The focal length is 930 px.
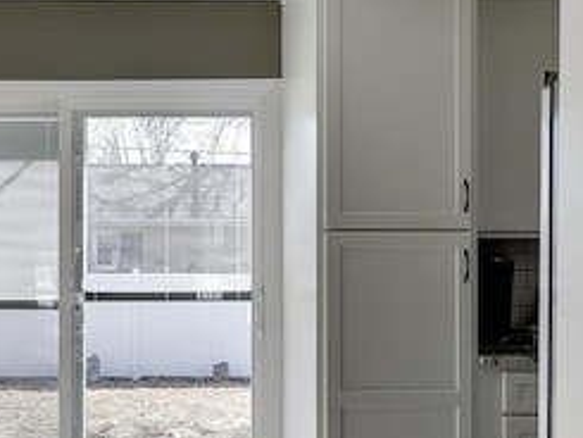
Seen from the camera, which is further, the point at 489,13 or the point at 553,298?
the point at 489,13

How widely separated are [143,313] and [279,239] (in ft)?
2.37

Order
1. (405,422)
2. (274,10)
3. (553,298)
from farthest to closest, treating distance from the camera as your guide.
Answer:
(274,10) > (405,422) > (553,298)

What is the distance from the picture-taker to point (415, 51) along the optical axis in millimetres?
3904

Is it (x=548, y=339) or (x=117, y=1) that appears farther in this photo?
(x=117, y=1)

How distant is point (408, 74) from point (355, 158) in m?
0.39

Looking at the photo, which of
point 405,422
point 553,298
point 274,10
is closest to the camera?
point 553,298

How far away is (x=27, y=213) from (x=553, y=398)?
259 cm

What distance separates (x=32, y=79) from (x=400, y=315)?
196 cm

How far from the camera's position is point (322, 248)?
12.4 feet

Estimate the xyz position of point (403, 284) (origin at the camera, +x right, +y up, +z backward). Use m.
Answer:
(0.43, -0.27, -3.83)

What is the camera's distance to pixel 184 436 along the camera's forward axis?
433 centimetres

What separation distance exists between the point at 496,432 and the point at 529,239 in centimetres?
83

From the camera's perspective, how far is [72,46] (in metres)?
4.27

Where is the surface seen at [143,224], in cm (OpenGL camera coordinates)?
(-70, -3, -435)

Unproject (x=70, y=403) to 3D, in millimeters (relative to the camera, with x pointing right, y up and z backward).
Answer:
(-1031, -865, -4215)

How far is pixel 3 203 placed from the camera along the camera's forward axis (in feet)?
14.0

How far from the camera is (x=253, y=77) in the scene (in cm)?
443

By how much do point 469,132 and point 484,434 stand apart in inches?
47.5

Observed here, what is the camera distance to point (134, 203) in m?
4.35

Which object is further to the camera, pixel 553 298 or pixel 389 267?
pixel 389 267

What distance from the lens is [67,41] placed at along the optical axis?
168 inches

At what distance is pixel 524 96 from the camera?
4138mm
